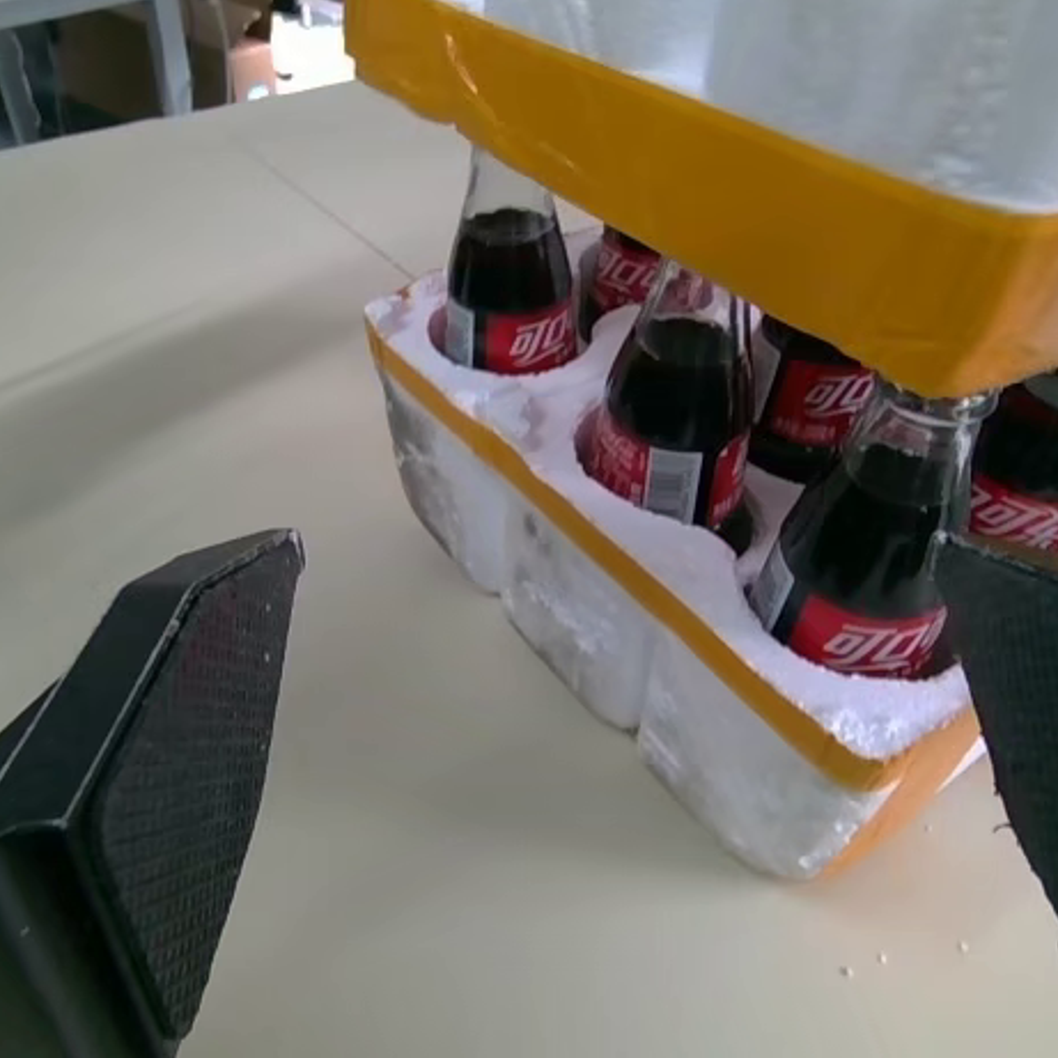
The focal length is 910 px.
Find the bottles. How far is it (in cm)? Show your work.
Position in the image: (678, 414)
Edge pixels: (639, 506), (733, 329)
Span in the image = √((733 − 639)² + (506 − 329)²) = 200 px
Physical span ≈ 6.0 cm
Depth = focal length × physical span ÷ span in the image = 910 × 6.0 ÷ 200 = 27.3 cm
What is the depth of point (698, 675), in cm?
25.6
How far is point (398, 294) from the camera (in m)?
0.359
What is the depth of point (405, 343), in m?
0.339
